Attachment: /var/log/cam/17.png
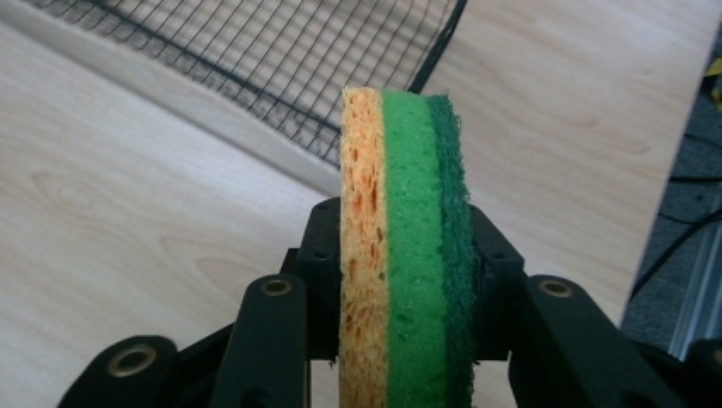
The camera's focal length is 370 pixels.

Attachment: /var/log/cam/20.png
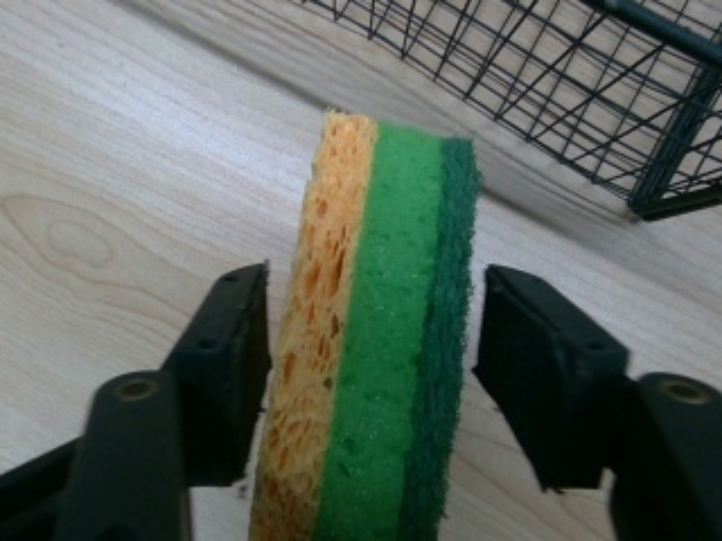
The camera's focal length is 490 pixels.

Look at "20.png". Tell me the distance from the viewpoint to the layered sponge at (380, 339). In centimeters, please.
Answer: 6.7
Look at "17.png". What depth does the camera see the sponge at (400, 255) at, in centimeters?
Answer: 7.3
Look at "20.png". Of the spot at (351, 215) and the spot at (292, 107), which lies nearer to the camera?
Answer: spot at (351, 215)
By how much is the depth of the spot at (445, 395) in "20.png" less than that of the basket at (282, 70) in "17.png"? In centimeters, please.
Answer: 20.0
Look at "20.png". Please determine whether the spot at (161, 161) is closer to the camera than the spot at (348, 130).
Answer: no
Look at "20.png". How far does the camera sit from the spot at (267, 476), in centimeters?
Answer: 6.7
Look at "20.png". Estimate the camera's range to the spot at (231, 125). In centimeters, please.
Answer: 16.8
